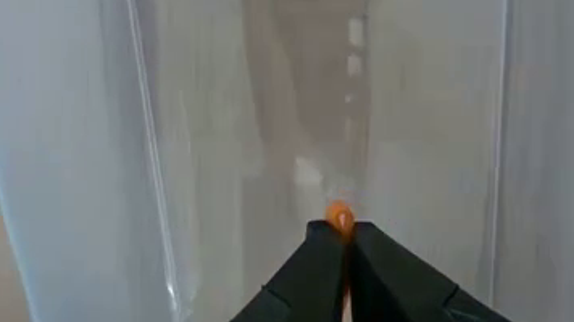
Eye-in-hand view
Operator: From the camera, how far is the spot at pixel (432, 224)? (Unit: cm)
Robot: 19.2 centimeters
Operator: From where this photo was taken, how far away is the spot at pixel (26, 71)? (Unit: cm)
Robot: 16.8 centimeters
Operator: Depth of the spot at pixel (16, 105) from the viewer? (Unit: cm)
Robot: 17.1 centimeters
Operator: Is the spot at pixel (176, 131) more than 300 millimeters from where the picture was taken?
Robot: No
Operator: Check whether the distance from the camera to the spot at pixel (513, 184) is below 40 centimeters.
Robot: Yes
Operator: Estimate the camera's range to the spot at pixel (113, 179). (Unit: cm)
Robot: 18.1 centimeters
